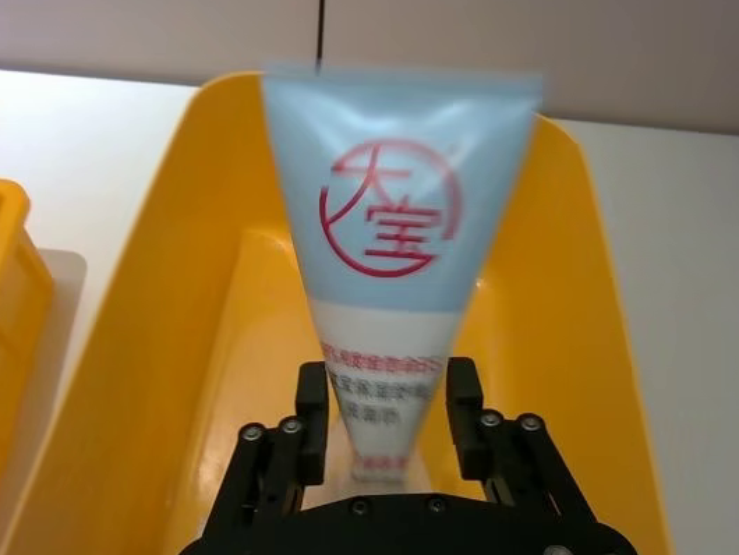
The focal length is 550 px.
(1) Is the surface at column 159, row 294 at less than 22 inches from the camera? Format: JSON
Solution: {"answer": true}
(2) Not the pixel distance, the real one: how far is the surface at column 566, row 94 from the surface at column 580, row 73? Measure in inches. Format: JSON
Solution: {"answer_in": 0.8}
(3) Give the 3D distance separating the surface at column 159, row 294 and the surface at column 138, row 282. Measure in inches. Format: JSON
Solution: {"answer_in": 0.9}
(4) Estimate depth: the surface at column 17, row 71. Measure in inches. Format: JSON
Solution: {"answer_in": 17.3}
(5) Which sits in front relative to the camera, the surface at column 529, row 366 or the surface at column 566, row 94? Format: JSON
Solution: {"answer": "surface at column 529, row 366"}
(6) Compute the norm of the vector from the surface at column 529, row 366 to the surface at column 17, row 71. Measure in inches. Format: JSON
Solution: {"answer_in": 17.7}
